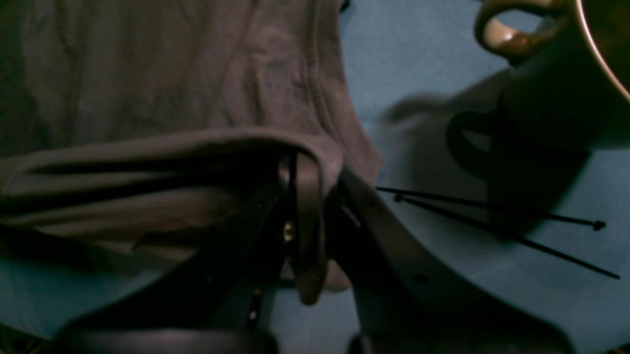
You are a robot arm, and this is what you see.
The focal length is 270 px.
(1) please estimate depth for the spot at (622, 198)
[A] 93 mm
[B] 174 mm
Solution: [B] 174 mm
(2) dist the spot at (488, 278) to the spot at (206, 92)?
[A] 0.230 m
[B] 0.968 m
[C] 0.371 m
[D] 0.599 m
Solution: [A] 0.230 m
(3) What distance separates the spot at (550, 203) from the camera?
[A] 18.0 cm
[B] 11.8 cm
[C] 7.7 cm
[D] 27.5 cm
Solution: [A] 18.0 cm
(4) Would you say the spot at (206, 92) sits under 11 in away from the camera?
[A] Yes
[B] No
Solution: [A] Yes
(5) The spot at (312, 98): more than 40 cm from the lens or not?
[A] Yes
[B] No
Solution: [B] No
